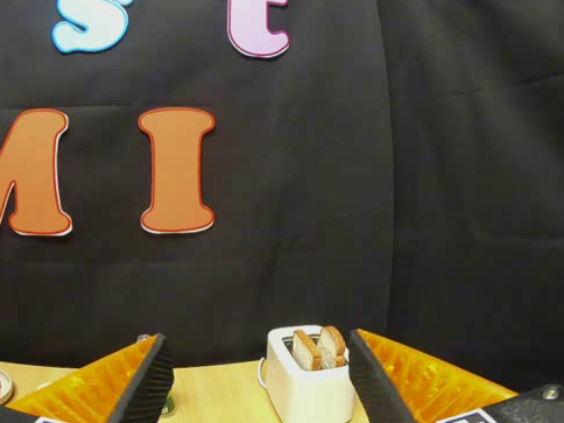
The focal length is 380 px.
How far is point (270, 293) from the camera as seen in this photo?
898mm

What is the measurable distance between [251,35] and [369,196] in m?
0.55

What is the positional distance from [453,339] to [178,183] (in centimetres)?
77.8

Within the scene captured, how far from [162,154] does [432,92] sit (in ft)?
2.22

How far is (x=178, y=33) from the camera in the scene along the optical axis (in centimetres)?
74.4

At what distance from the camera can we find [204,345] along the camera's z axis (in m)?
0.86

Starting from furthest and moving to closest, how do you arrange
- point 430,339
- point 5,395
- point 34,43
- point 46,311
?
point 430,339
point 46,311
point 34,43
point 5,395

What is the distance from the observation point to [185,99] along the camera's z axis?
2.540 ft

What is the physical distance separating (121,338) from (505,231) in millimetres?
910

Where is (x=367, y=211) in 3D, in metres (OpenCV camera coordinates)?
(0.223, 0.003, 0.953)

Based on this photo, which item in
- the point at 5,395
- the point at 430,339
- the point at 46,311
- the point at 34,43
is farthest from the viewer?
the point at 430,339

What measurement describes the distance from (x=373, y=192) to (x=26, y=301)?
3.023 ft

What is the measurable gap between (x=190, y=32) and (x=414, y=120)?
0.61 m

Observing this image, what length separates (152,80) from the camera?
74.0 cm

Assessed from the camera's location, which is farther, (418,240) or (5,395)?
(418,240)

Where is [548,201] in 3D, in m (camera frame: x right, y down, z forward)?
(0.535, -0.006, 0.609)

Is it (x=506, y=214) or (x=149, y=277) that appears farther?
(x=149, y=277)

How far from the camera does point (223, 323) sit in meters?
0.87

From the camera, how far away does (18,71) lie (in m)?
0.63

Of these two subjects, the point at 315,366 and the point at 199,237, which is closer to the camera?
the point at 315,366

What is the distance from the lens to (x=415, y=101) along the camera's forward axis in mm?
888

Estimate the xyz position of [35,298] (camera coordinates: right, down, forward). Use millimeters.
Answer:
(-566, 251, 714)

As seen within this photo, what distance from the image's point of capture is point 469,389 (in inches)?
3.77
